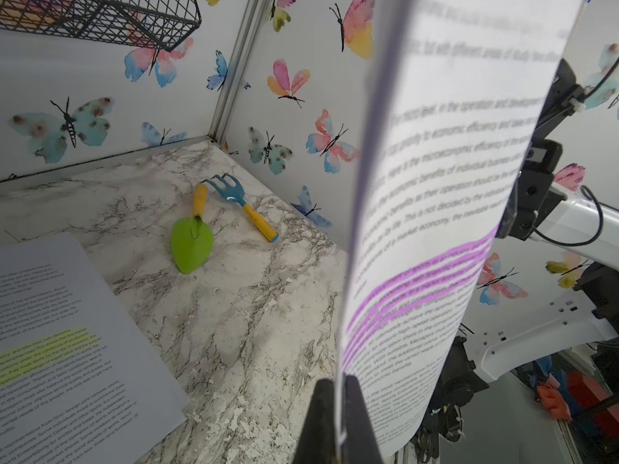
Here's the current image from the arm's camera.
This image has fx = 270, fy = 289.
need distance the point at (18,338) to the point at (213,248)
[inches] Return JSON.
Answer:
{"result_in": 10.6}
How far does the point at (213,248) lie from the point of view of this shot, in inches? Return JSON.
Answer:
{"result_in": 21.1}
The point at (7,391) — depth, in inches? Return JSON.
Answer:
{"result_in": 11.4}
Camera distance of the point at (207,26), in inches? Return JSON.
Answer:
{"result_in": 23.4}
I want to know how far the point at (18,338) is from the camera. [inches] Return JSON.
Answer:
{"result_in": 12.6}
